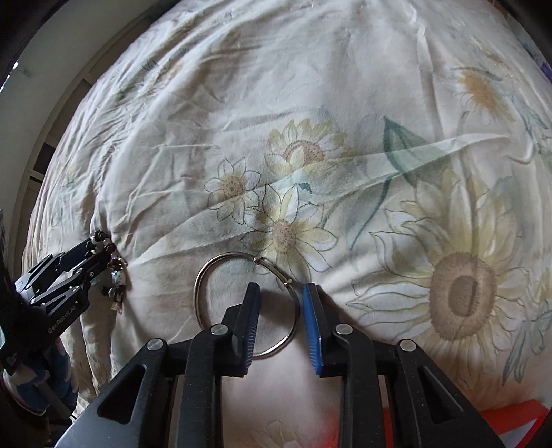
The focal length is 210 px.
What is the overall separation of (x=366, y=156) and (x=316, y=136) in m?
0.032

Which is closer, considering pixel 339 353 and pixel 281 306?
pixel 339 353

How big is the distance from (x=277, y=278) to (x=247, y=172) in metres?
0.069

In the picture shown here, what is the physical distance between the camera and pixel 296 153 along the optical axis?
0.391 feet

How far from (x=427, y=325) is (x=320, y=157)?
0.111m

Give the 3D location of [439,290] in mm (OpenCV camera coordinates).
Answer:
(85, 30, 89)

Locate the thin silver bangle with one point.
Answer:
(204, 279)

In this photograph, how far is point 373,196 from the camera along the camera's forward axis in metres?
0.104

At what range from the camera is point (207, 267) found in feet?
0.428

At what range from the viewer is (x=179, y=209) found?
135 mm

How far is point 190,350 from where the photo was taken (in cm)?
6.2

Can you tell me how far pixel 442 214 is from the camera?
0.314ft

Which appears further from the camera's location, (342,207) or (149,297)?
(149,297)

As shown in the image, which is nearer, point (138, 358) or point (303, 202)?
point (138, 358)

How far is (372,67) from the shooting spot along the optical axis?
127 mm

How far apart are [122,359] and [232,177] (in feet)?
0.670

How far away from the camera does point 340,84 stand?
128 millimetres

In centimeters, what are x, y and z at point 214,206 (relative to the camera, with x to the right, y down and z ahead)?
(-4.3, -1.8, 13.2)
